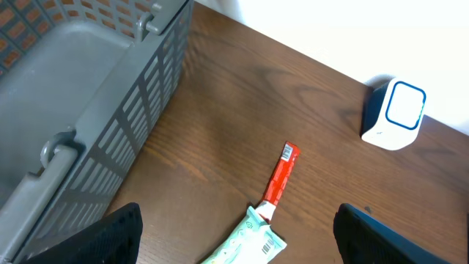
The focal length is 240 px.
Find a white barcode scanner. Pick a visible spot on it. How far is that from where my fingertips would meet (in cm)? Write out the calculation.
Where the fingertips would meet: pixel (233, 216), depth ≈ 9.5 cm
White barcode scanner: pixel (393, 116), depth ≈ 45.4 cm
Ahead = object depth - fingertip depth = 45.4 - 9.5 = 35.9 cm
Right of the fingertips ≈ 30.3 cm
Down from the fingertips ≈ -6.5 cm
Straight-line distance = √(ahead² + right² + down²) = √(35.9² + 30.3² + (-6.5)²) = 47.4 cm
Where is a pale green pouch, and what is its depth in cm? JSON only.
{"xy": [253, 245], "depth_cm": 36.8}
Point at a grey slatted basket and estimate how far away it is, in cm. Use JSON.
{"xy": [91, 51], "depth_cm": 42.2}
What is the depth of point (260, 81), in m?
0.50
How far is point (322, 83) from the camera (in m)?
0.53
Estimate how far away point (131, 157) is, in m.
0.32
